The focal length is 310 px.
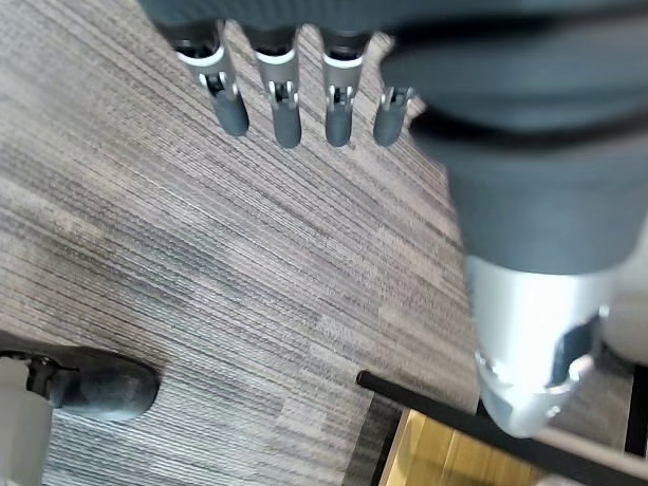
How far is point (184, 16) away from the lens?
65 millimetres

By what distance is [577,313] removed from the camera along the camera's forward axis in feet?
0.258

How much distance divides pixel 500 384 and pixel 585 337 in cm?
3.3

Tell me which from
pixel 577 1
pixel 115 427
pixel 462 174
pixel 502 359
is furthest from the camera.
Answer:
pixel 115 427

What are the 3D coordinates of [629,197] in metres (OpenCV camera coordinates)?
(0.059, -0.009, 0.060)

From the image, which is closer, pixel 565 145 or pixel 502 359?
pixel 565 145

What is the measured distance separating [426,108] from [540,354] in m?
0.080

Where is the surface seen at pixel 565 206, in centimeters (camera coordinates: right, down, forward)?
(4.7, -0.7, 6.1)

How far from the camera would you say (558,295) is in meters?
0.078

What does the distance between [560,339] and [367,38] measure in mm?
112

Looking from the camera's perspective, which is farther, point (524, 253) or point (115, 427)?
point (115, 427)

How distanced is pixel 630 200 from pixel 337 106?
0.111m

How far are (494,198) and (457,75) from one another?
0.080 feet

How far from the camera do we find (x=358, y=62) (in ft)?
0.399

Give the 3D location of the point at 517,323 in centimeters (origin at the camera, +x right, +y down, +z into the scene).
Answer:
(5.3, 2.2, 8.6)

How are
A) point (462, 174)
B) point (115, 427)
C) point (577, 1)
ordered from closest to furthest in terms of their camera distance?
1. point (577, 1)
2. point (462, 174)
3. point (115, 427)

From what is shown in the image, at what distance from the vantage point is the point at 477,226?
0.072m

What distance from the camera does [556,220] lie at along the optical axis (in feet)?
0.210

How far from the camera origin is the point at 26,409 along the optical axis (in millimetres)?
213

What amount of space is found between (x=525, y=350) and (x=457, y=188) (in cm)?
5.8

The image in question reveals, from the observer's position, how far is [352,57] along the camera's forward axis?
116 mm

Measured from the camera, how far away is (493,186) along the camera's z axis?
2.35 inches

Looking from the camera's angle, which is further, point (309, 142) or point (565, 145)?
point (309, 142)
